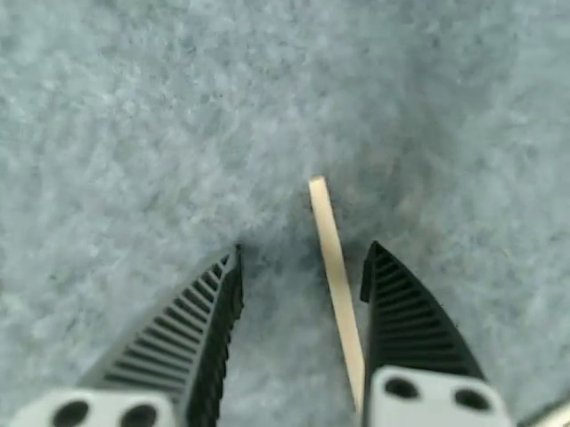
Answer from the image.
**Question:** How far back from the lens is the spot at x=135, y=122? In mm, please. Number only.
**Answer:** 117

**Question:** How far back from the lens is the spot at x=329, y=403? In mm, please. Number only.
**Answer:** 141

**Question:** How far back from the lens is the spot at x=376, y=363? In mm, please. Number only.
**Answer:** 85

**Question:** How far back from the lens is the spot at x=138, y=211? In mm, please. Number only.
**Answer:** 121

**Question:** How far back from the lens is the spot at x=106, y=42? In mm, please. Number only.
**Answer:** 112

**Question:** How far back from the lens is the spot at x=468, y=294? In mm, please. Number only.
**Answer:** 145

